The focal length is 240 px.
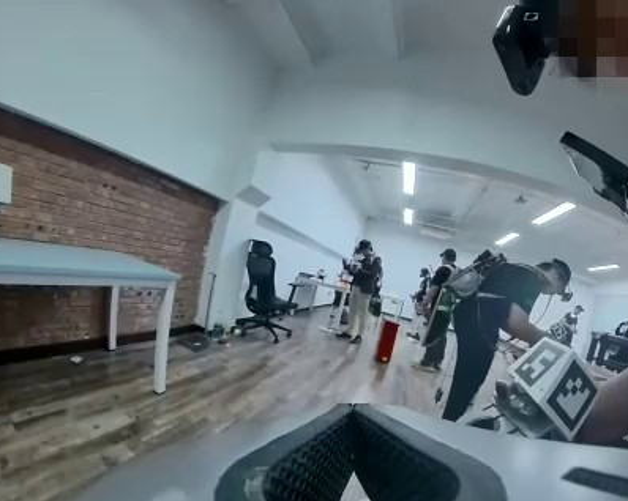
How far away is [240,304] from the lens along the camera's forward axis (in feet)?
9.903

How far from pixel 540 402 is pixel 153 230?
234.0 cm

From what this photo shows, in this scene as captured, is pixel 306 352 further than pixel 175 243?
Yes

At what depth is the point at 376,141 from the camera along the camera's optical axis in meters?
2.068

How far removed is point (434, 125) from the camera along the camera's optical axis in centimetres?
187.9

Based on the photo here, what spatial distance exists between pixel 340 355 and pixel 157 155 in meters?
2.679

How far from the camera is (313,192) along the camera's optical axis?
4.115 m

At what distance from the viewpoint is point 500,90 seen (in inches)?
65.26

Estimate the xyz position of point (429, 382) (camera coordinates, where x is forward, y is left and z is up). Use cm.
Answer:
(223.8, -130.3, -148.3)

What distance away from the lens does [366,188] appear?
5284 mm

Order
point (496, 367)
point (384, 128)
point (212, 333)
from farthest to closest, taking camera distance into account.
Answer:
point (496, 367) → point (212, 333) → point (384, 128)

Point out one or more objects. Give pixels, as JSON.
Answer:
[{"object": "black headset", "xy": [527, 21]}]

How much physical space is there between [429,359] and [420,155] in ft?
8.380

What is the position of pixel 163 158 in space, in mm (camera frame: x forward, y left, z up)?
(1682, 1143, 721)

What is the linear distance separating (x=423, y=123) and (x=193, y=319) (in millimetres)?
2940

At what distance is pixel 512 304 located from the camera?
1054 millimetres

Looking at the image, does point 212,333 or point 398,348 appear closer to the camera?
point 212,333

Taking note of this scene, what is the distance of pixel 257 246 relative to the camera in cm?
266.0
